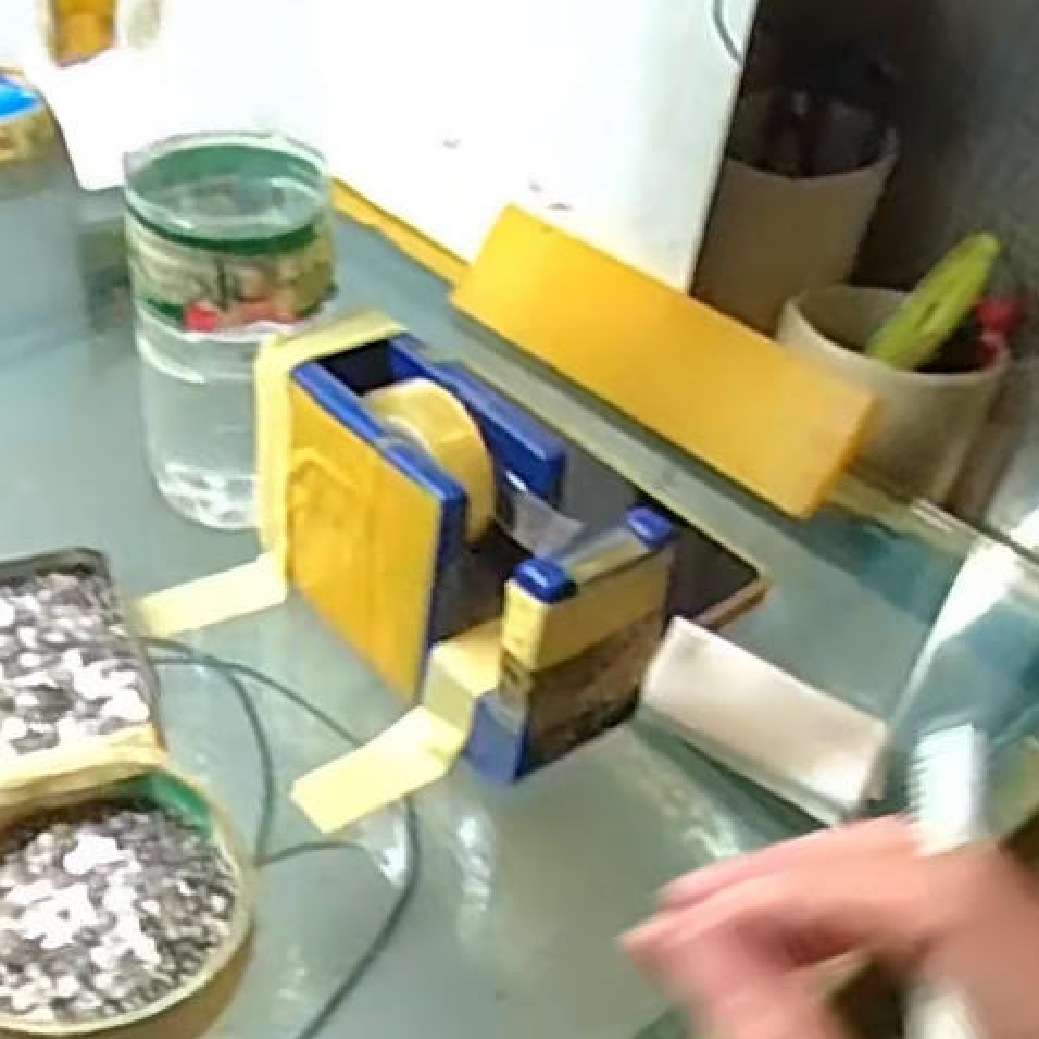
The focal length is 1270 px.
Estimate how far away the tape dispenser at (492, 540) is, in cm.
36.5
